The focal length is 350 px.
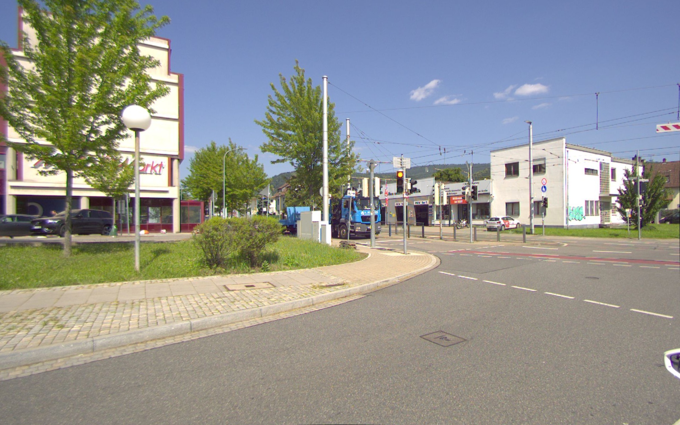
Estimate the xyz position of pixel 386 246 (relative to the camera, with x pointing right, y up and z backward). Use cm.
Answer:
(194, -134, -1553)

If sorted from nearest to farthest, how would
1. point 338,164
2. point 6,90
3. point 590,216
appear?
point 6,90 < point 338,164 < point 590,216

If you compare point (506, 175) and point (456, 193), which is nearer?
point (506, 175)

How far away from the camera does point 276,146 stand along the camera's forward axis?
22.9 meters

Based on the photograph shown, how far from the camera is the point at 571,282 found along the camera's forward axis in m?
8.01

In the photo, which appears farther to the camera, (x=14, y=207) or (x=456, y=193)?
(x=456, y=193)

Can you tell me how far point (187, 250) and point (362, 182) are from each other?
941cm

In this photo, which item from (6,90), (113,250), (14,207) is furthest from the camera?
(14,207)

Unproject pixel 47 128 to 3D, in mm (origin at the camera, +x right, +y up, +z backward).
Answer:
(-6258, 1758, -7387)

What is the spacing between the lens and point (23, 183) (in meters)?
29.3

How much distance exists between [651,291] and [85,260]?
40.4 feet

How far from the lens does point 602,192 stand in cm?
3809

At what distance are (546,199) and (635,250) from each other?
22.2 meters

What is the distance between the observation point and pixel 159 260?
856 cm

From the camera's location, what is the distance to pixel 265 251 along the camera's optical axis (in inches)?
400

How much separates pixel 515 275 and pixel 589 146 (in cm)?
3778

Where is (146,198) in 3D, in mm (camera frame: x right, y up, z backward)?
(-19866, 1626, -35270)

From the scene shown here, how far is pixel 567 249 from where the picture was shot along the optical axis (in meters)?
15.3

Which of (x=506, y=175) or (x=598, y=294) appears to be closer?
(x=598, y=294)

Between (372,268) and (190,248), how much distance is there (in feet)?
17.7

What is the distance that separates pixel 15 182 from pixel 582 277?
3908 cm

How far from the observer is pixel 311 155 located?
2319cm

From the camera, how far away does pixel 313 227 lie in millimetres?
17021
